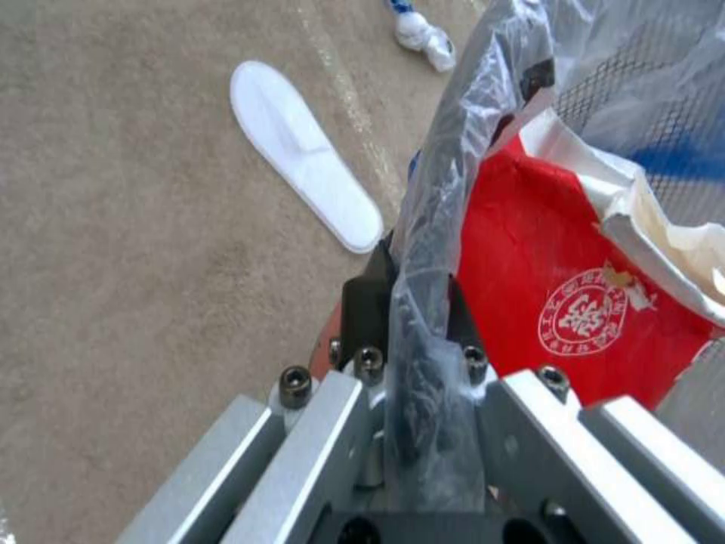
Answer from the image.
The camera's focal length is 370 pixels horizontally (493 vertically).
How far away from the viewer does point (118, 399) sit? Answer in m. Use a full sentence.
Point (118, 399) appears at a camera distance of 0.360 metres.

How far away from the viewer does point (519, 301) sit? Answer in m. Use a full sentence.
Point (519, 301) appears at a camera distance of 0.150 metres.

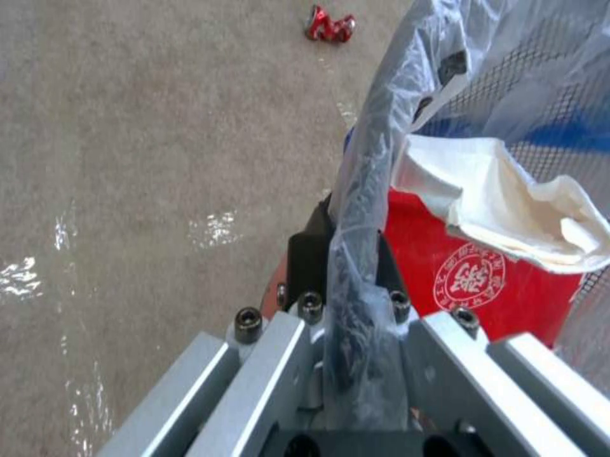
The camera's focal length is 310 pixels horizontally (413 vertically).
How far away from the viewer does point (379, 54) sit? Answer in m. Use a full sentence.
Point (379, 54) appears at a camera distance of 0.894 metres.

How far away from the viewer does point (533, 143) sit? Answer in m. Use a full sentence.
Point (533, 143) appears at a camera distance of 0.169 metres.

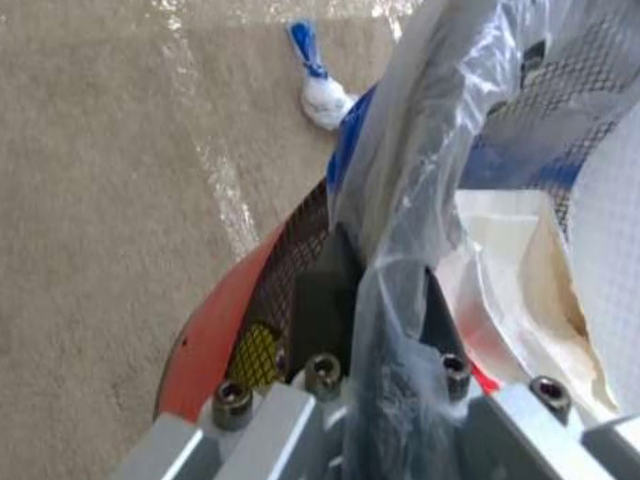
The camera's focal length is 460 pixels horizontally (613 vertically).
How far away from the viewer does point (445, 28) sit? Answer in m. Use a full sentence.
Point (445, 28) appears at a camera distance of 0.110 metres.

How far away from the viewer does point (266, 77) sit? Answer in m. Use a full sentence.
Point (266, 77) appears at a camera distance of 0.643 metres.

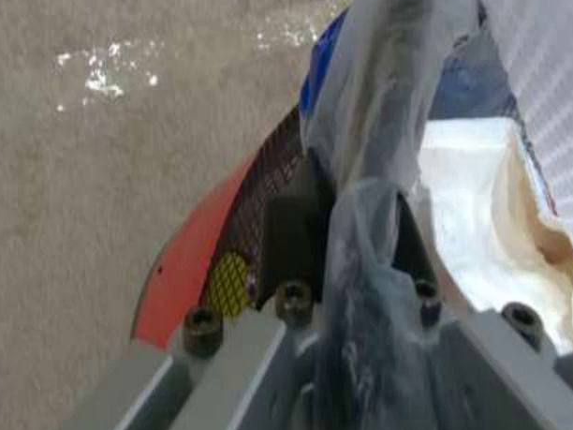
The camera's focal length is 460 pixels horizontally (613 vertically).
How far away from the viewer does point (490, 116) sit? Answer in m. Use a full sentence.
Point (490, 116) appears at a camera distance of 0.174 metres.

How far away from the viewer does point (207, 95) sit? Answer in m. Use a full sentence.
Point (207, 95) appears at a camera distance of 0.480 metres.

